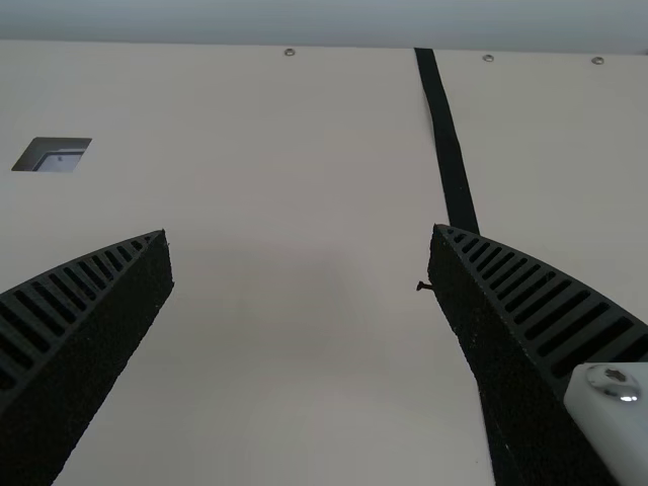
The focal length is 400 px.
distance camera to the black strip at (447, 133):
41.9 cm
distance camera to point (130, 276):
9.9 cm
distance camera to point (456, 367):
27.2 cm
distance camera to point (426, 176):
38.2 cm
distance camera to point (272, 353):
27.8 cm
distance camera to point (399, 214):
35.4 cm
